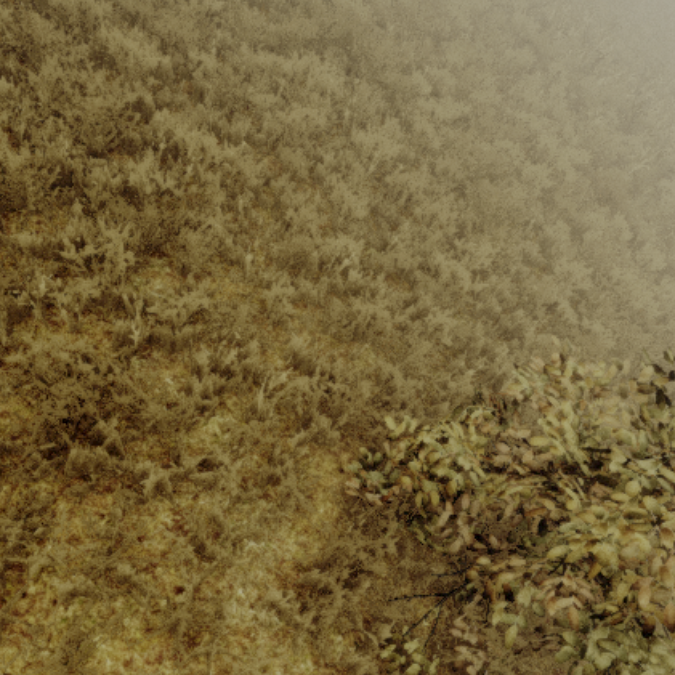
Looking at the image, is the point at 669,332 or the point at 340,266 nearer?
the point at 340,266

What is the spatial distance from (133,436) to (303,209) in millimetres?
2870

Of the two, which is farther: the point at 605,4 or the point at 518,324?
the point at 605,4

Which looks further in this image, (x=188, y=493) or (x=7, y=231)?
(x=7, y=231)

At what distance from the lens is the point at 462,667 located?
381cm

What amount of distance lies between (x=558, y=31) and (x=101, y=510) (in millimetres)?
13780

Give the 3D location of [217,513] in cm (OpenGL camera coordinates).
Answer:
(-91, -136, -388)

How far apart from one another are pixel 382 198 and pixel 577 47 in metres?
9.03

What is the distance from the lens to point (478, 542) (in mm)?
3633

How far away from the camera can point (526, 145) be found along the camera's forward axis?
347 inches

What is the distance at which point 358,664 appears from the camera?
139 inches

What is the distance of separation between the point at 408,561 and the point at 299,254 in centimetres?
323

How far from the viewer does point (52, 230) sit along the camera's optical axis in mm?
5001

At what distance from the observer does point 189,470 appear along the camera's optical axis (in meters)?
3.96

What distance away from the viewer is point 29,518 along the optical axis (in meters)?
3.25

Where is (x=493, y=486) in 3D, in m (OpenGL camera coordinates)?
(1.05, -1.01, -3.34)

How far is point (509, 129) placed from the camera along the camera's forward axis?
8509 mm

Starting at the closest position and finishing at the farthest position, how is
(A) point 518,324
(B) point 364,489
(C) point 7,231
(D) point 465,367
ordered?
1. (B) point 364,489
2. (C) point 7,231
3. (D) point 465,367
4. (A) point 518,324

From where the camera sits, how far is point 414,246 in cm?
637

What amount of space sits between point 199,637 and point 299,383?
81.4 inches

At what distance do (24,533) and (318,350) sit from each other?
2736mm

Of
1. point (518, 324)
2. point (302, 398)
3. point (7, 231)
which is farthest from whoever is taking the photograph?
point (518, 324)

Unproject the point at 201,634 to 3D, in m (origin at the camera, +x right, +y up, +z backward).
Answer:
(-0.96, -2.10, -3.54)
